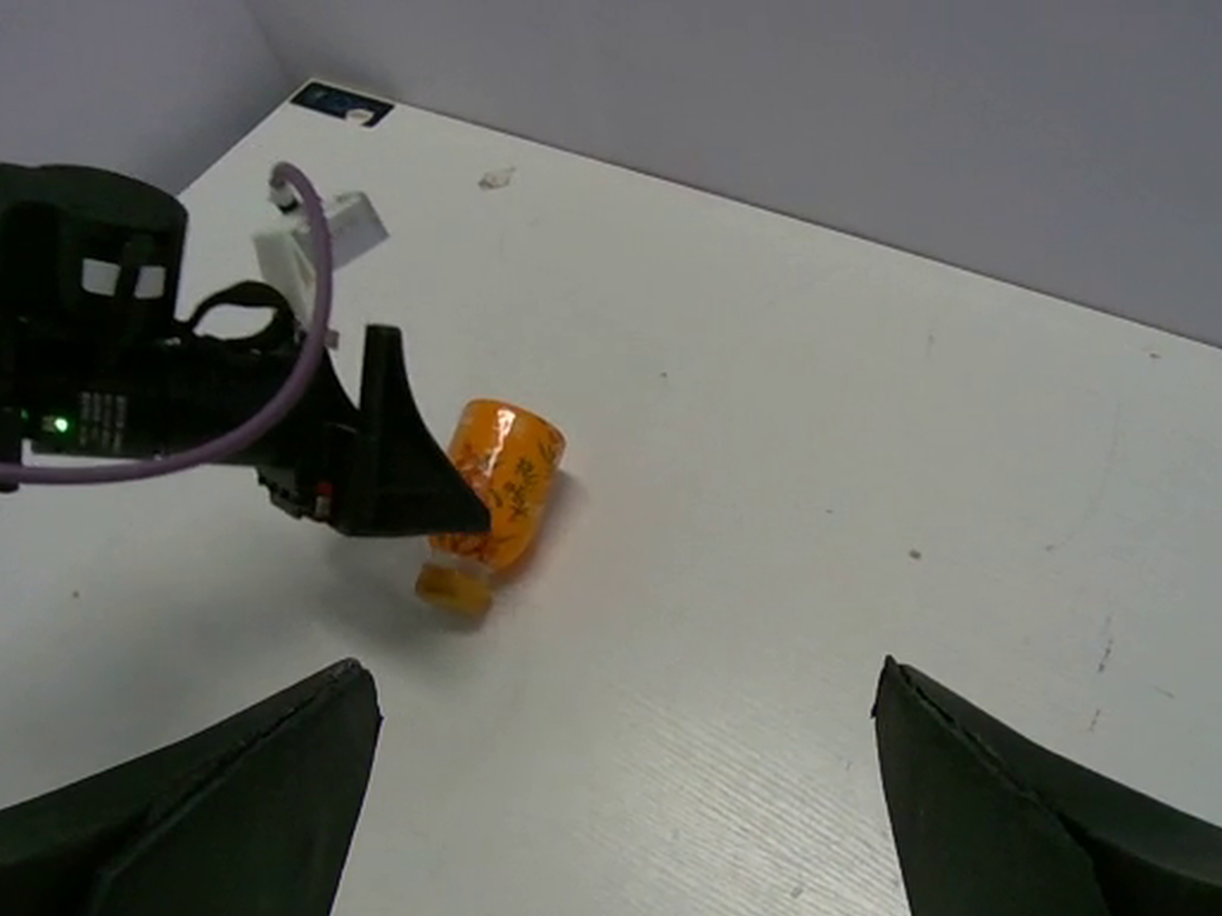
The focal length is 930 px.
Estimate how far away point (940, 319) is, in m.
0.604
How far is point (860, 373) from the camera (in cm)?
59.2
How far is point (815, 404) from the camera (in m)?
0.585
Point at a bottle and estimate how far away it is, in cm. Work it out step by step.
Pixel: (504, 447)
Opposite edges: (453, 608), (519, 410)
Apparent size = √((519 - 453)² + (608 - 410)²) = 209 px
True size ≈ 11.7 cm
Distance from the camera = focal length · true size / apparent size = 930 · 11.7 / 209 = 52.1 cm
